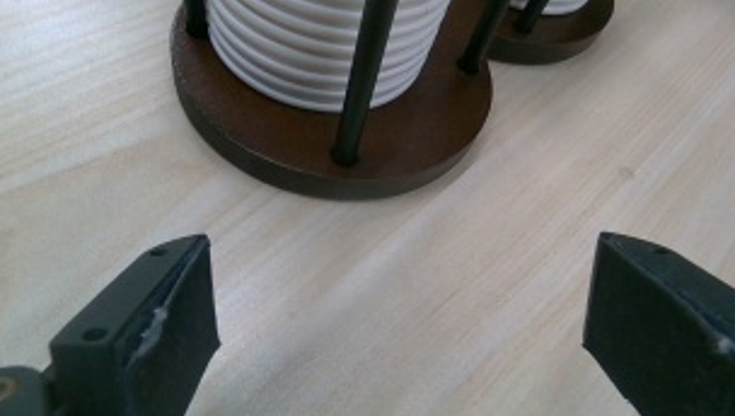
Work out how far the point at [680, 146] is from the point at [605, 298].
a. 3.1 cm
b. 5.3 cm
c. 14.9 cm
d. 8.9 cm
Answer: c
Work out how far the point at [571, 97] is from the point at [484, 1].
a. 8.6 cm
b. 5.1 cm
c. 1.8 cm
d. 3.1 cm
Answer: b
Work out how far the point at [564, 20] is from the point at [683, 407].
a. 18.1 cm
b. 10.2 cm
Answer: a
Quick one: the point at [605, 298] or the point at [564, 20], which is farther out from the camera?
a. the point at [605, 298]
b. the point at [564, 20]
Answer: b
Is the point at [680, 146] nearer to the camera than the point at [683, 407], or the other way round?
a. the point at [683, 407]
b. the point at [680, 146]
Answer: a
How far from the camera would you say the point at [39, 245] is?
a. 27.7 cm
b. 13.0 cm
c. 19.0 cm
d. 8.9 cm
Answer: b
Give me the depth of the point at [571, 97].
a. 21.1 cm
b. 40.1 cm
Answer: a
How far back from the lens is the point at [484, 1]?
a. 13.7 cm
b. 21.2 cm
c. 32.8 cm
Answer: b
